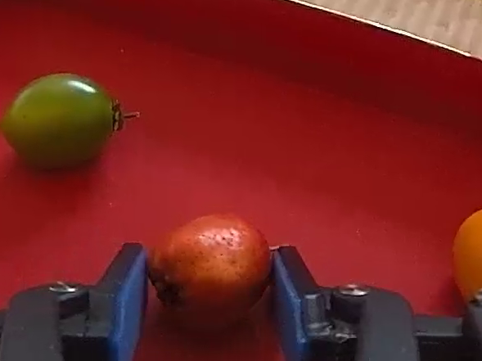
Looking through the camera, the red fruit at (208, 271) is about 0.131m away.
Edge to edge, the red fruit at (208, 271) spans 0.028m.
